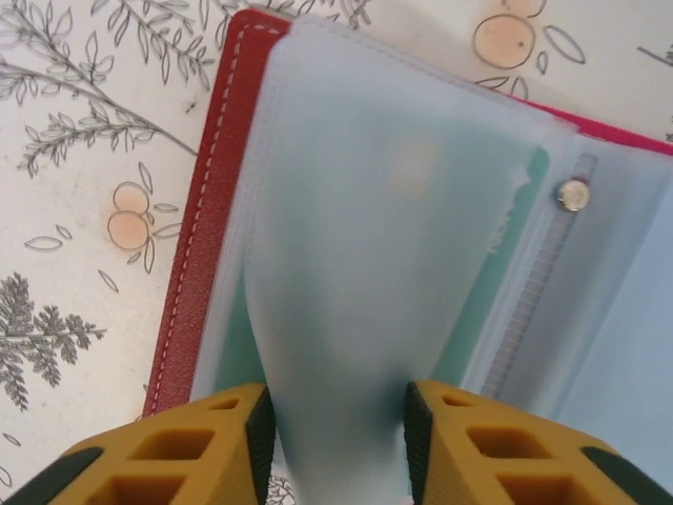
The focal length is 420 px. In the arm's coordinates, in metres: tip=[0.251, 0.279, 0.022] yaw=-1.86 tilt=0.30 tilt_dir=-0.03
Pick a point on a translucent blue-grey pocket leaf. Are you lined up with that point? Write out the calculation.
Translucent blue-grey pocket leaf: at (369, 241)
Spot straight below the gripper: (340, 402)
Offset right in the image ≈ 0.006 m
Offset up in the image ≈ 0.037 m
Image right, in the arm's axes = (cos(yaw), sin(yaw)) = (cos(-1.86), sin(-1.86)) = (-0.285, -0.958)
Image up, in the arm's axes = (-sin(yaw), cos(yaw)) = (0.958, -0.285)
Move = offset right * image right + offset up * image up = 0.006 * (-0.285, -0.958) + 0.037 * (0.958, -0.285) = (0.034, -0.016) m
Target = tip + move = (0.251, 0.279) + (0.034, -0.016) = (0.285, 0.263) m
Distance to move = sqrt(0.034^2 + (-0.016)^2) = 0.038 m
Lined up (within 0.02 m)? 0.038 >= 0.02, so no
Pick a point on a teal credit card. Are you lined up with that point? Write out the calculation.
Teal credit card: at (522, 221)
Spot straight below the gripper: (340, 402)
Offset right in the image ≈ 0.038 m
Offset up in the image ≈ 0.041 m
Image right, in the arm's axes = (cos(yaw), sin(yaw)) = (cos(-1.86), sin(-1.86)) = (-0.285, -0.958)
Image up, in the arm's axes = (-sin(yaw), cos(yaw)) = (0.958, -0.285)
Move = offset right * image right + offset up * image up = 0.038 * (-0.285, -0.958) + 0.041 * (0.958, -0.285) = (0.028, -0.048) m
Target = tip + move = (0.251, 0.279) + (0.028, -0.048) = (0.279, 0.231) m
Distance to move = sqrt(0.028^2 + (-0.048)^2) = 0.056 m
Lined up (within 0.02 m)? 0.056 >= 0.02, so no
